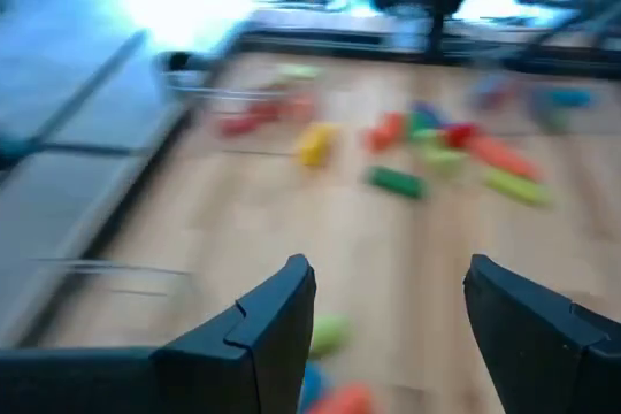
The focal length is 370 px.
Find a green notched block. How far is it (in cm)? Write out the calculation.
Pixel: (388, 178)
Opposite edges: (370, 172), (424, 190)
Size in the image = √((424 - 370)² + (190 - 172)²) = 57 px
Real size ≈ 7.0 cm
Depth = focal length · real size / size in the image = 370 · 7.0 / 57 = 45.4 cm
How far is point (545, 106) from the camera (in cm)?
56.7
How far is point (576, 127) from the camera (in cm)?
54.9
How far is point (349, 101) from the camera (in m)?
0.585
